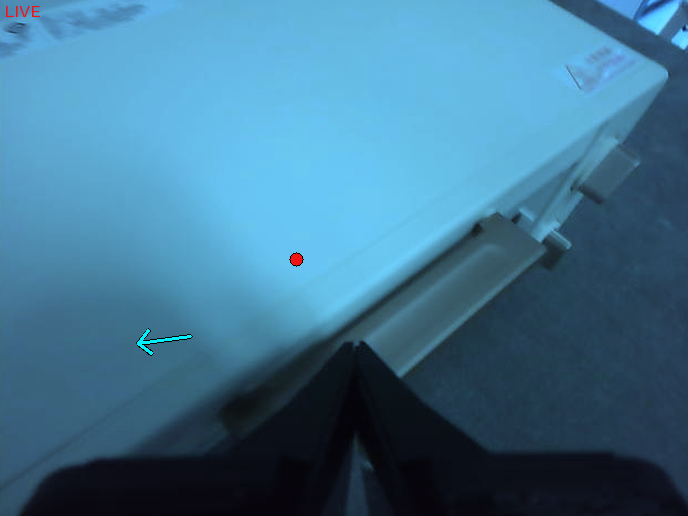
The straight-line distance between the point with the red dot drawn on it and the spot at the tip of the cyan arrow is 2.1 inches.
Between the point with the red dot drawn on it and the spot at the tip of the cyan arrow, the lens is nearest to the spot at the tip of the cyan arrow.
